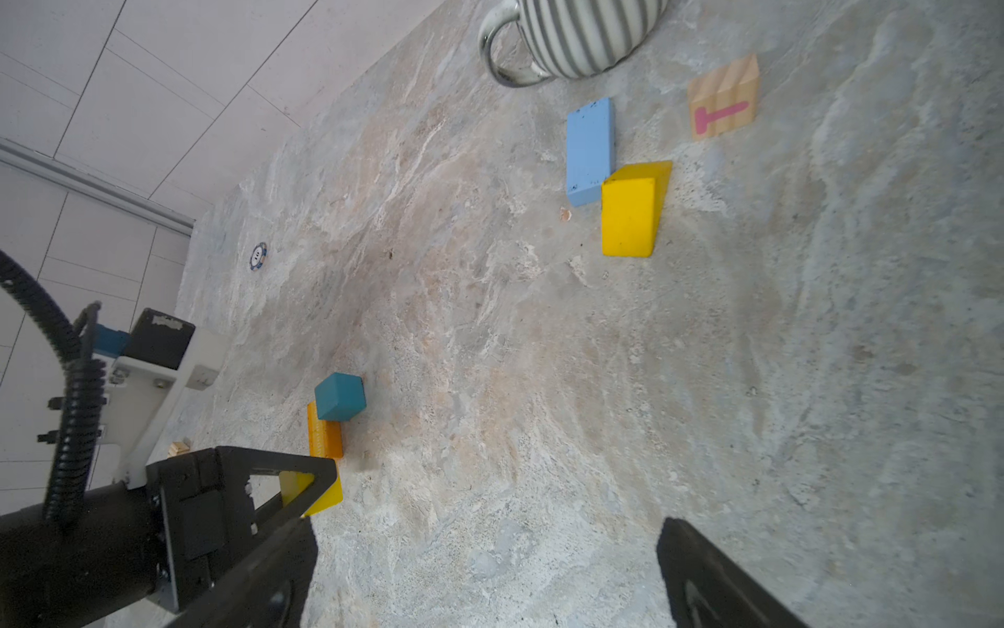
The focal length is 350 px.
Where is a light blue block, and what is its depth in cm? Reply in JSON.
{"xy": [590, 149], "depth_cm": 23.0}
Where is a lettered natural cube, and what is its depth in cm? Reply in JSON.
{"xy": [722, 101], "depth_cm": 18.3}
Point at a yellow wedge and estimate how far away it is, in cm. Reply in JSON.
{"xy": [633, 212], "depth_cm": 20.1}
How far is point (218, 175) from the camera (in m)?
0.65
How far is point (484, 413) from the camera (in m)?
0.25
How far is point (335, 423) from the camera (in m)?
0.33
